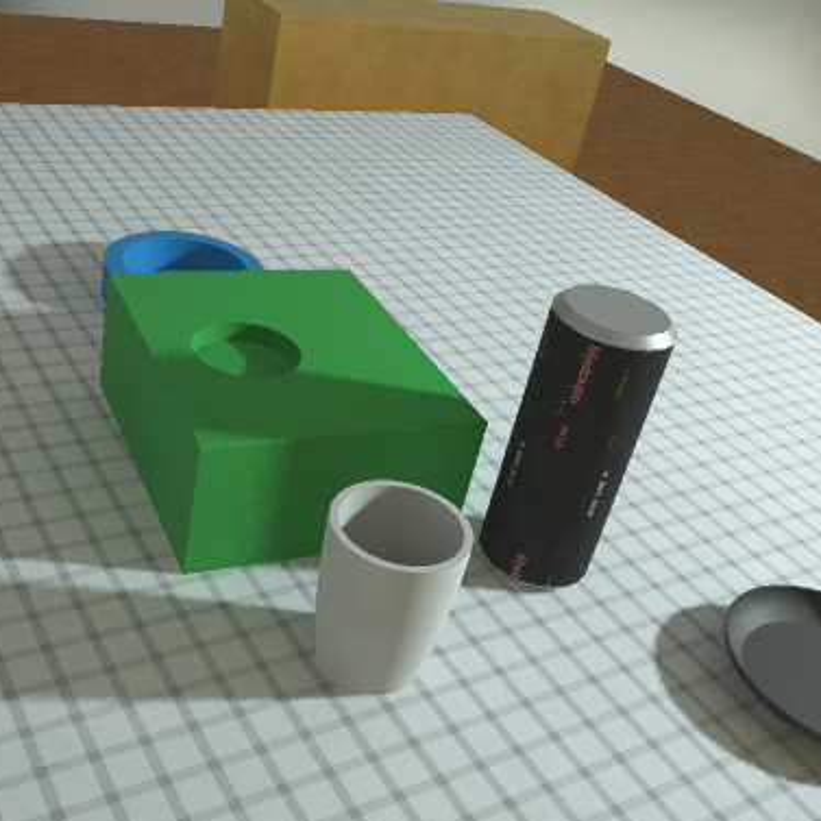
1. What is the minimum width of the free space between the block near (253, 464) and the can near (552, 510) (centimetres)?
1.1 cm
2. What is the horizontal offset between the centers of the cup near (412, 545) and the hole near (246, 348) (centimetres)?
13.8 cm
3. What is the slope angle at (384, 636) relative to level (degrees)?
85 degrees
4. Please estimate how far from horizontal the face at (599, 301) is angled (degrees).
0 degrees
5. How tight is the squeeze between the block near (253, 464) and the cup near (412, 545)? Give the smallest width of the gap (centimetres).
3.6 cm
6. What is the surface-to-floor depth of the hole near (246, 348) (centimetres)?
1.0 cm
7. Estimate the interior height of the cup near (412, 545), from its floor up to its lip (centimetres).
6.5 cm
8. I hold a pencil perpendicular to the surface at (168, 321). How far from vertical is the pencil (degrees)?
0 degrees
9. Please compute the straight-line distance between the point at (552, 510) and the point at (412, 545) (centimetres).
7.1 cm
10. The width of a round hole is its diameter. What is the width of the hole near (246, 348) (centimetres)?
5.1 cm
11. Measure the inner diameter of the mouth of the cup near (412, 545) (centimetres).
4.8 cm
